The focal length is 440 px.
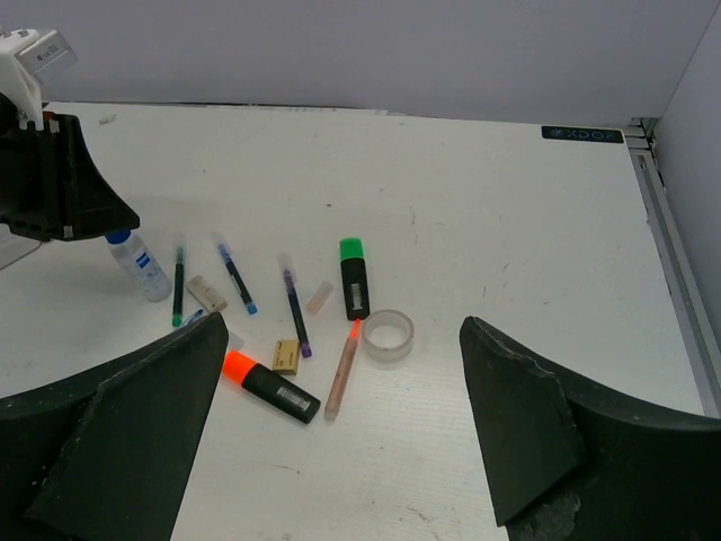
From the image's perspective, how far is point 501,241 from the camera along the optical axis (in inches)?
20.20

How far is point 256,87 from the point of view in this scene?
758 mm

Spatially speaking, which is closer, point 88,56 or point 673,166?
point 673,166

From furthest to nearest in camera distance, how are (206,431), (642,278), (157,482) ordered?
(642,278)
(206,431)
(157,482)

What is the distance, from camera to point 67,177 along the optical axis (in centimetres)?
34.4

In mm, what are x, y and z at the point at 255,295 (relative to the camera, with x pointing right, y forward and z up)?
(-117, 489, -20)

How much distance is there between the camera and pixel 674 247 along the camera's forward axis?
501mm

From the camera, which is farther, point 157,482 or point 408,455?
point 408,455

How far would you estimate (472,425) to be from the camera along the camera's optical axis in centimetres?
38.2

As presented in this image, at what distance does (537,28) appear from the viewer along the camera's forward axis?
0.595 metres

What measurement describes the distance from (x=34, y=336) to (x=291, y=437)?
0.319m

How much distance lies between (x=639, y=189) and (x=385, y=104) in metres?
0.399

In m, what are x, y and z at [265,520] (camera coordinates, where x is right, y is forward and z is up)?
(-0.076, 0.347, -0.192)

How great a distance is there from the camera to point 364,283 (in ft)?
1.556

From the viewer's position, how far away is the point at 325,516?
1.133ft

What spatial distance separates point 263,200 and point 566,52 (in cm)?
46.8

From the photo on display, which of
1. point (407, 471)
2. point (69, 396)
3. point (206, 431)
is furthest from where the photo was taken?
point (206, 431)

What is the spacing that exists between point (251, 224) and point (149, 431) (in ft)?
1.590

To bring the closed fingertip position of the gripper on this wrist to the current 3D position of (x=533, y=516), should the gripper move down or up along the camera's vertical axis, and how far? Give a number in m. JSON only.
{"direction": "down", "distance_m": 0.033}

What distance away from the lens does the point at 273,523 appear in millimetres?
345

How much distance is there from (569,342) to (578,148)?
0.323m

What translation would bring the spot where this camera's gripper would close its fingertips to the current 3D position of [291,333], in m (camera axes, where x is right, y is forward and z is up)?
(-0.066, 0.306, -0.041)

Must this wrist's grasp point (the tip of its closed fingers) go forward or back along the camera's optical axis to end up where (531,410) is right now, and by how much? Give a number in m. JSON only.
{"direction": "back", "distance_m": 0.058}

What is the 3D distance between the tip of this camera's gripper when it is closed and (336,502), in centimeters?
26.0

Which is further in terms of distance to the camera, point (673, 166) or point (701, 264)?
point (673, 166)

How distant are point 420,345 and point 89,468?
37.6cm

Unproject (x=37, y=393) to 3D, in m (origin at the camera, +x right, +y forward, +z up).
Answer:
(-0.060, 0.081, -0.022)
